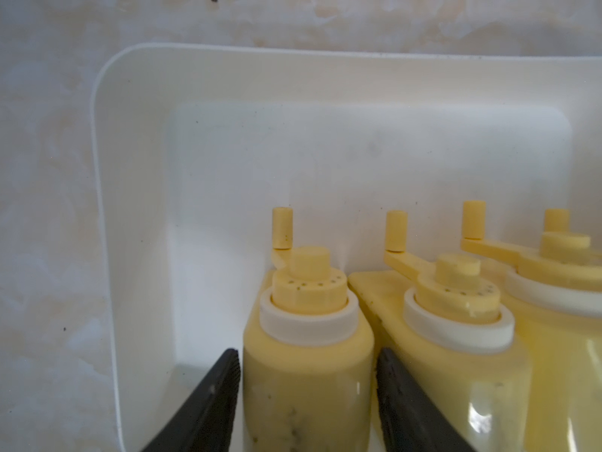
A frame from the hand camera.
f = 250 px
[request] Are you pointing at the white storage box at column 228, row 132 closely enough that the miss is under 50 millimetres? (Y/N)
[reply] N
